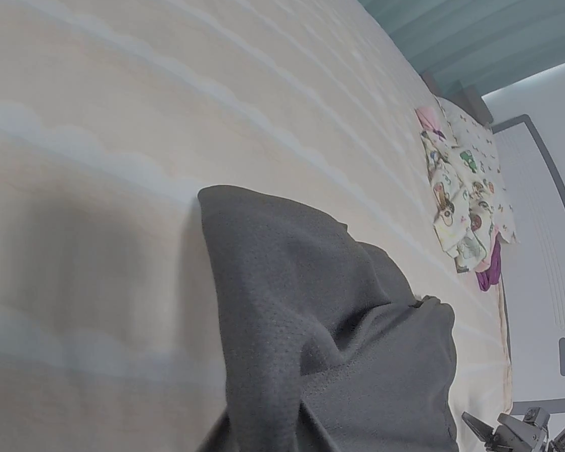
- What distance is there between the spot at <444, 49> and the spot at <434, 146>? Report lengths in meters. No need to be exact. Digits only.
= 1.32
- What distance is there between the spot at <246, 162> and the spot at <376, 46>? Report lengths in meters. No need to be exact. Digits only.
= 0.68
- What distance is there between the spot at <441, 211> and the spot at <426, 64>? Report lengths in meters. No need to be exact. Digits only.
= 1.52
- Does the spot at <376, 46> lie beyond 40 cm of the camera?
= yes
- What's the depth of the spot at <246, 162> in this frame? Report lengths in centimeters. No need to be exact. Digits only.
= 15
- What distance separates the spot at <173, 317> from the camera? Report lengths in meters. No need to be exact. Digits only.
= 0.09
